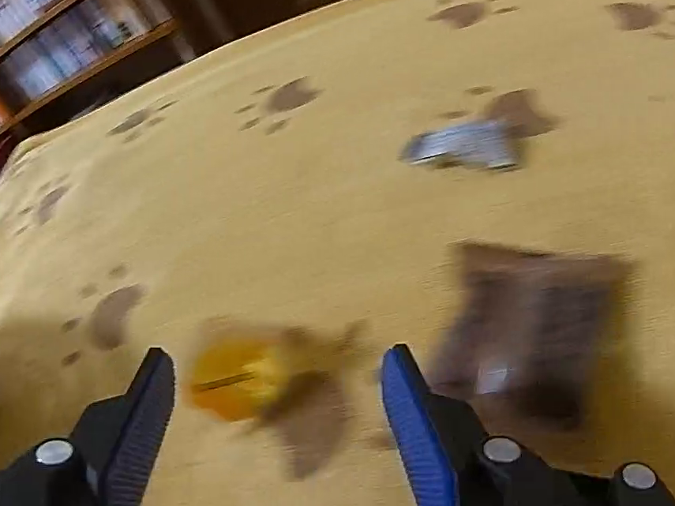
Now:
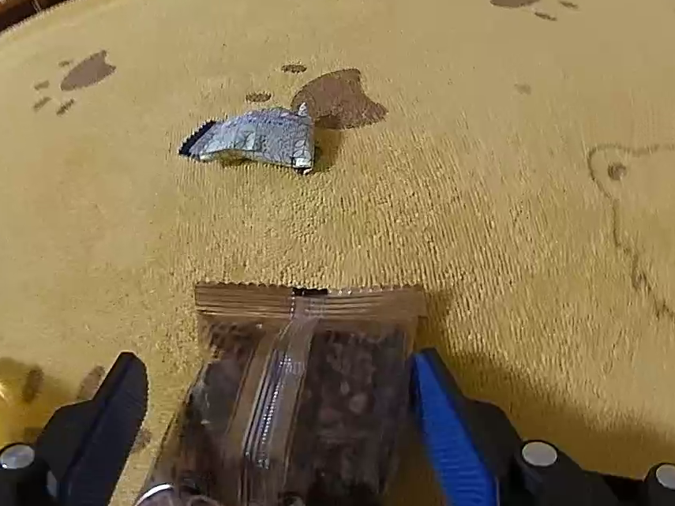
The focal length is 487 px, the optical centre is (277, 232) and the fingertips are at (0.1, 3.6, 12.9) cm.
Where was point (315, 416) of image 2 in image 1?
[546, 337]
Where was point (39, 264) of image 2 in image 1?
[285, 248]
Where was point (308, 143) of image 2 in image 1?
[509, 147]
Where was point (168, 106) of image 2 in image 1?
[374, 124]
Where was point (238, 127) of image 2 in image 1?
[446, 138]
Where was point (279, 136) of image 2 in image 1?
[483, 143]
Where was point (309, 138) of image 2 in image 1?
[509, 143]
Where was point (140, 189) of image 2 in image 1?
[366, 187]
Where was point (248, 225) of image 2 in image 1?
[469, 210]
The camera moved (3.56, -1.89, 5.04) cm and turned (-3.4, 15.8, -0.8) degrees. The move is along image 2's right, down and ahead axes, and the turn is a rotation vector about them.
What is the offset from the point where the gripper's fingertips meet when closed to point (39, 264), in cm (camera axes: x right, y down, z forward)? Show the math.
Match in image 1: (285, 248)
Lens distortion: too large to triangulate
Depth ≈ 18.1 cm
Right of the camera ≈ -9.7 cm
Down from the camera ≈ 1.3 cm
Offset = (right, down, depth) - fingertips = (-9.7, 1.3, 18.1) - (0.1, 3.6, 12.9) = (-9.8, -2.3, 5.2) cm
Between the fingers? no
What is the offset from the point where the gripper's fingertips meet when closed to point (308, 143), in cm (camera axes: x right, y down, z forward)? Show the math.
Match in image 1: (509, 147)
Lens distortion: too large to triangulate
Depth ≈ 17.4 cm
Right of the camera = (x - centre x) · depth / focal length = (308 - 277) · 17.4 / 487 = 1.1 cm
Down from the camera = (y - centre y) · depth / focal length = (143 - 232) · 17.4 / 487 = -3.2 cm
Offset = (right, down, depth) - fingertips = (1.1, -3.2, 17.4) - (0.1, 3.6, 12.9) = (1.0, -6.8, 4.5) cm
Between the fingers? no
